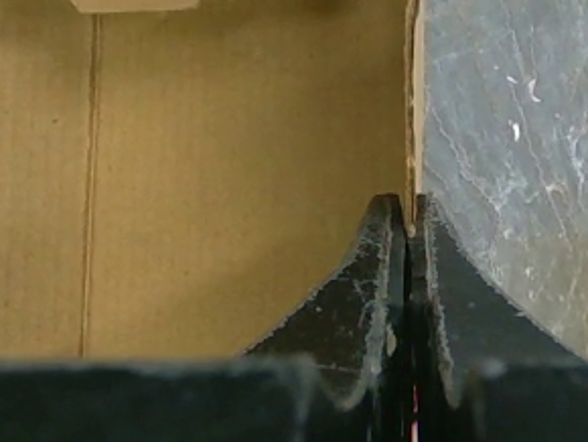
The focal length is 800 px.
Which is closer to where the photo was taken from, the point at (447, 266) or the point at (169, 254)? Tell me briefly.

The point at (447, 266), it seems.

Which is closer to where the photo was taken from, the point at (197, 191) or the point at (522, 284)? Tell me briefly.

The point at (197, 191), it seems.

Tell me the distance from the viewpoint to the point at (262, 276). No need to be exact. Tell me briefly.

19 cm, roughly.

